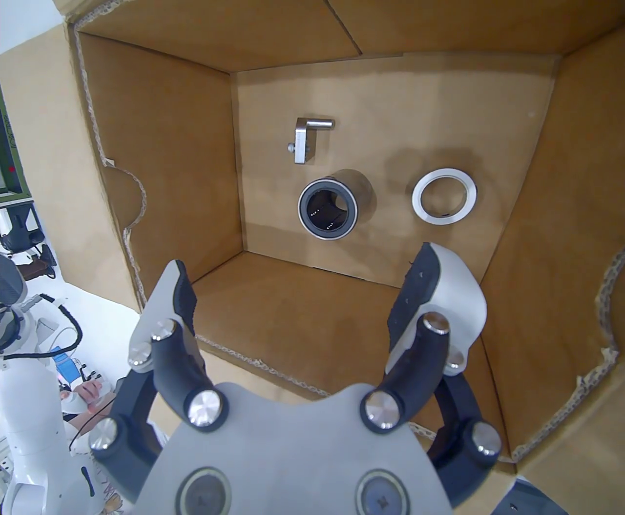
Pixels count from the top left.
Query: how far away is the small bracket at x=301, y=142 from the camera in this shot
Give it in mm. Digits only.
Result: 218
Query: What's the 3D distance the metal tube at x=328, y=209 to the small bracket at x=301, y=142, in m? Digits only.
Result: 0.069
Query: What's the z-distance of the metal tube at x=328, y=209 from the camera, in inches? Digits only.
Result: 9.0
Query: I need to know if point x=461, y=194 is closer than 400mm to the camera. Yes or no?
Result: Yes.
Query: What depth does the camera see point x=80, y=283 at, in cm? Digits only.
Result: 23.4
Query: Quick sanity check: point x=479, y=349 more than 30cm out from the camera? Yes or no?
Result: No.
